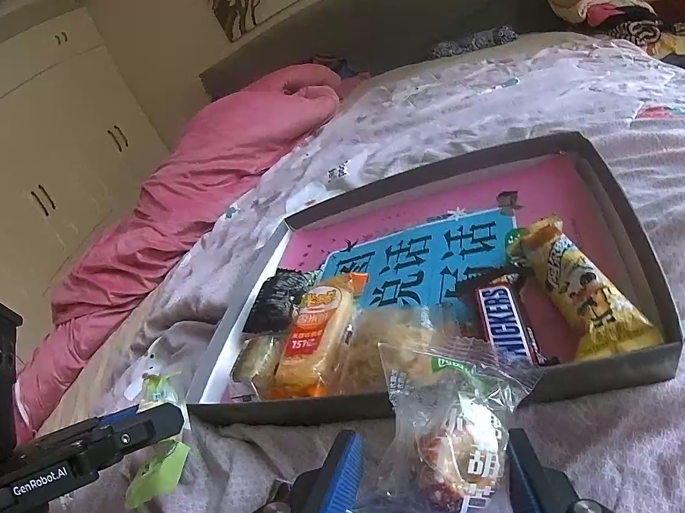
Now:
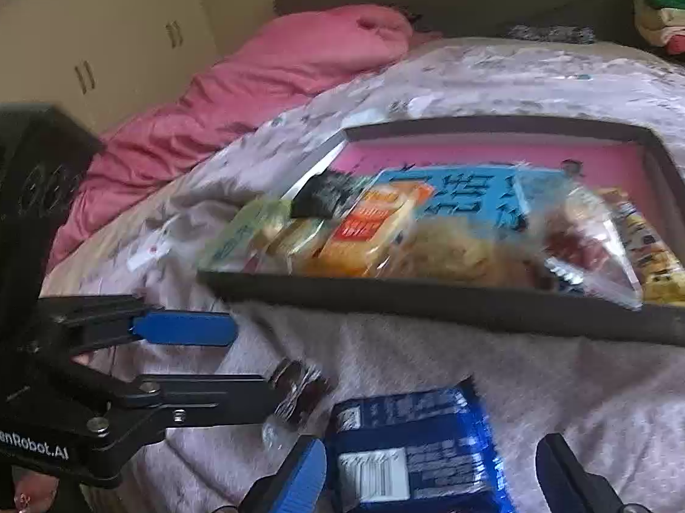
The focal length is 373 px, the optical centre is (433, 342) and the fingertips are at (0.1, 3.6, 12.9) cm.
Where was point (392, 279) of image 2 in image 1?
[341, 391]
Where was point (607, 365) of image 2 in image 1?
[566, 425]
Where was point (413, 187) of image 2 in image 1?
[349, 278]
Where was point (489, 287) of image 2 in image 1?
[428, 384]
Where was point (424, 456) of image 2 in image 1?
out of view
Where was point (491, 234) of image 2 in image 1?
[434, 310]
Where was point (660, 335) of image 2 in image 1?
[614, 382]
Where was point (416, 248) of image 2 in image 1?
[359, 350]
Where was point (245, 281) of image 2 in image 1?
[225, 410]
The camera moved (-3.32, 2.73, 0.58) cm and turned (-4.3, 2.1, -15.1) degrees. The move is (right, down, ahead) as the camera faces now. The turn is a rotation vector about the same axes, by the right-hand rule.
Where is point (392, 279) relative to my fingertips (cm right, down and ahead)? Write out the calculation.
In image 1: (341, 391)
Lens distortion: small
With the camera's turn undone = (341, 391) rotated by (4.3, -2.1, 15.1) degrees = (321, 336)
Disparity in x = 321 - 392 = -71 px
Pixels from centre = 321 - 433 = -112 px
Depth = (focal length · move right - pixels from centre · move ahead) / disparity = (373 · (-3.32) - (-112) · 0.58) / (-71) = (-1238.36 - (-64.96)) / (-71) = -1173.4 / (-71) = 16.5 cm
Right of the camera = (x - centre x) · depth / focal length = (392 - 433) · 16.5 / 373 = -1.8 cm
Down from the camera = (y - centre y) · depth / focal length = (279 - 342) · 16.5 / 373 = -2.8 cm
Offset = (right, down, depth) - fingertips = (-1.8, -2.8, 16.5) - (0.1, 3.6, 12.9) = (-1.9, -6.4, 3.6) cm
Would the fingertips close on that exact spot? no
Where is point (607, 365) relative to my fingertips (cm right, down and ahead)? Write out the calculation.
In image 1: (566, 425)
Lens distortion: too large to triangulate
Estimated depth ≈ 14.8 cm
Right of the camera ≈ 7.5 cm
Down from the camera ≈ 1.0 cm
Offset = (right, down, depth) - fingertips = (7.5, 1.0, 14.8) - (0.1, 3.6, 12.9) = (7.4, -2.6, 1.9) cm
Would the fingertips close on that exact spot? no
